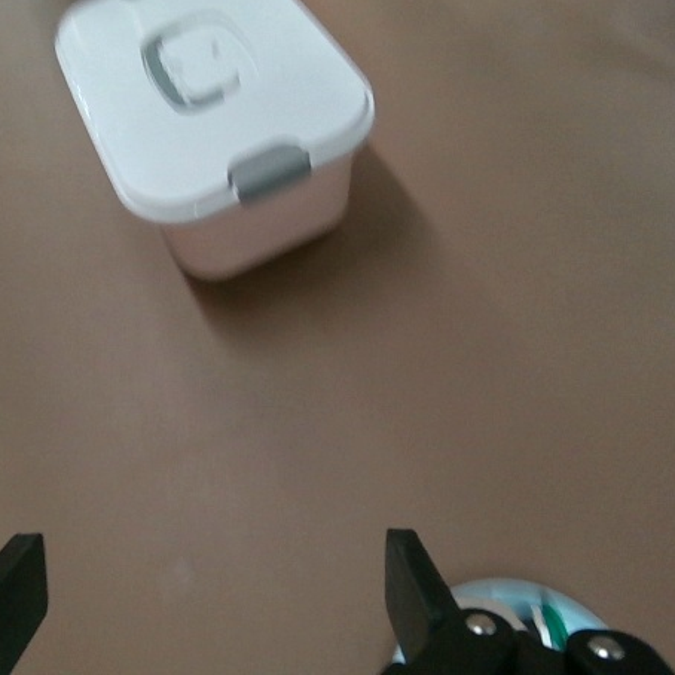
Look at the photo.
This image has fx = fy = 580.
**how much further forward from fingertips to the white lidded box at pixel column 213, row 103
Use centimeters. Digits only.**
35.8

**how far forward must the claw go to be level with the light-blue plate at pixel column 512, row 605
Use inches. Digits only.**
9.5

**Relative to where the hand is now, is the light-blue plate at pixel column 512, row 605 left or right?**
right

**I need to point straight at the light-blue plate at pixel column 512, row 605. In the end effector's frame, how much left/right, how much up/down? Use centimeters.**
right 19.8, then down 16.5

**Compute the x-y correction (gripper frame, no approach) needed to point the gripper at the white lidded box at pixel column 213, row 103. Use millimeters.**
left 26, then up 225

